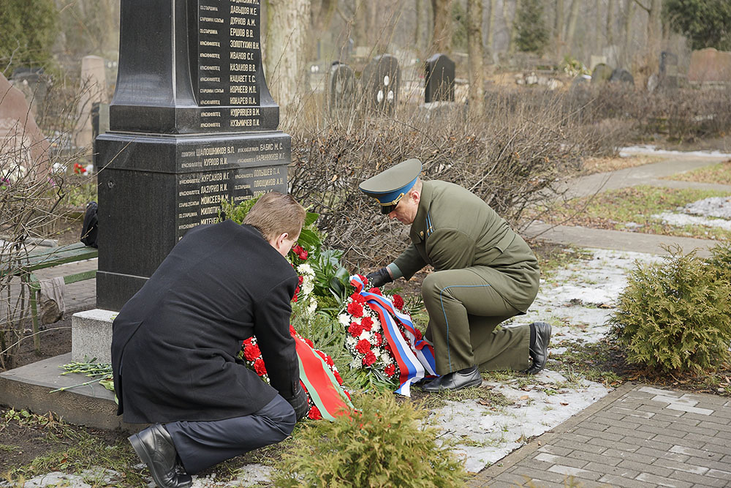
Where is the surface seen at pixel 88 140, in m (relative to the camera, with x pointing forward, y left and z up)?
(18.61, 6.26, 2.34)

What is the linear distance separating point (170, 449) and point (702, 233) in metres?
9.02

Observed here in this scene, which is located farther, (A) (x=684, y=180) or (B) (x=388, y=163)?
(A) (x=684, y=180)

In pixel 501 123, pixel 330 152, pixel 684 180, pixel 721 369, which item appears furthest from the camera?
pixel 684 180

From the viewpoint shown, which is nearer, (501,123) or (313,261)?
(313,261)

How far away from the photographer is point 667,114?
82.2 feet

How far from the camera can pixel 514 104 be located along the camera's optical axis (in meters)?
14.5

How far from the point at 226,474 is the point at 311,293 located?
1598 millimetres

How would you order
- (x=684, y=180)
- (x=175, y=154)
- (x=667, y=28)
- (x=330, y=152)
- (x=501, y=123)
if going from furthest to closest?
(x=667, y=28)
(x=684, y=180)
(x=501, y=123)
(x=330, y=152)
(x=175, y=154)

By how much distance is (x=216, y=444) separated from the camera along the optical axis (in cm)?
363

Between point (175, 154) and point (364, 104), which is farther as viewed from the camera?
point (364, 104)

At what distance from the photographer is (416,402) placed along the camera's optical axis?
470 cm

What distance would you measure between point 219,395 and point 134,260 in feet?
5.17

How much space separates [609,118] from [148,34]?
20451mm

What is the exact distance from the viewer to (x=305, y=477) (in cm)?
266

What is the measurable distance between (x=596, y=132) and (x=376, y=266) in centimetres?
972

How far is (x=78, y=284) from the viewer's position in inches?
313

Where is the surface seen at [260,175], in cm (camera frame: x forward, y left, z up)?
(535, 68, 44)

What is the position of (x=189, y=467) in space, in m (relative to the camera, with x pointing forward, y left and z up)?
(3.62, 0.77, -0.98)

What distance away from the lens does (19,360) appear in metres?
5.29

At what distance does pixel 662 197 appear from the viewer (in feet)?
46.6

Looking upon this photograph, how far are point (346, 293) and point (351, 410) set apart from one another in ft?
8.34

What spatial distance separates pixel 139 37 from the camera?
193 inches
